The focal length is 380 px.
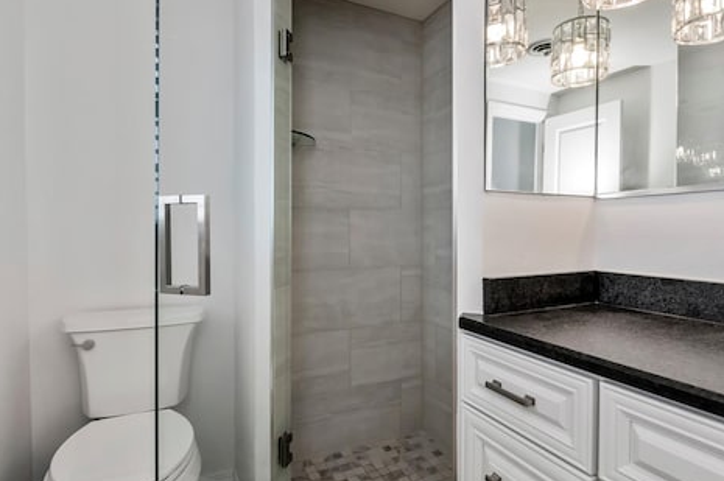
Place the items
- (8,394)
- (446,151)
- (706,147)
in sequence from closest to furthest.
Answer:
(706,147) < (8,394) < (446,151)

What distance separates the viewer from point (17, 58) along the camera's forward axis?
1430mm

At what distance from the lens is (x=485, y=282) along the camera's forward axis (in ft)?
3.85

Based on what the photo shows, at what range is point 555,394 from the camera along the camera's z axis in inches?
33.7

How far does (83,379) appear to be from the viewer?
1.48 m

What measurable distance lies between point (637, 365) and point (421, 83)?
178 cm

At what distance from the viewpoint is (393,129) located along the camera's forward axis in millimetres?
2023

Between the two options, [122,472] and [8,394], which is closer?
[122,472]

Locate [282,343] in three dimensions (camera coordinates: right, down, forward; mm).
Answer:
(-326, 416, 1567)

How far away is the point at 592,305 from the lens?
130 centimetres

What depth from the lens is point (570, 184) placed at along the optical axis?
131cm

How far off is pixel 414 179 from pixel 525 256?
969mm

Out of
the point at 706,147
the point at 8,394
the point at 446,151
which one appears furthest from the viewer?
the point at 446,151

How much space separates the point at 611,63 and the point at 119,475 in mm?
2051

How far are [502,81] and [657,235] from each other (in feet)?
2.31

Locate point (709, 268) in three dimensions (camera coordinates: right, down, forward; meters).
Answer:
(1.01, 0.08, 1.09)

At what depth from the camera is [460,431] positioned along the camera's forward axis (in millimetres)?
1160

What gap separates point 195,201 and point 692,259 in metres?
1.46

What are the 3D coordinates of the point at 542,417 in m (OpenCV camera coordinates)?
(0.42, 0.41, 0.89)

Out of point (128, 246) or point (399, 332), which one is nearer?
point (128, 246)

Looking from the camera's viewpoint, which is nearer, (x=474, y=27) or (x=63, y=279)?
(x=474, y=27)

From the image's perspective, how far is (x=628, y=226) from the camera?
1268mm

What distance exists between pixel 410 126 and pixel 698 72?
1.24 m
